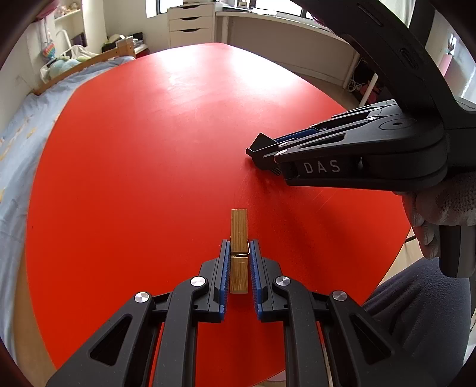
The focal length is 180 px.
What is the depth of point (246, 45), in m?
1.35
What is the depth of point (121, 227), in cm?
13.0
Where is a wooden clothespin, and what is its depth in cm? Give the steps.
Location: (239, 235)
Edges: (239, 294), (240, 208)
Span in the image = √((240 − 239)² + (294 − 208)²) = 86 px
Real span ≈ 6.0 cm
Depth = focal length × real span / span in the image = 180 × 6.0 / 86 = 12.6 cm
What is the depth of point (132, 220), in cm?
13.4
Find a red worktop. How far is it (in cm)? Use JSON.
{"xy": [167, 143], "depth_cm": 18.1}
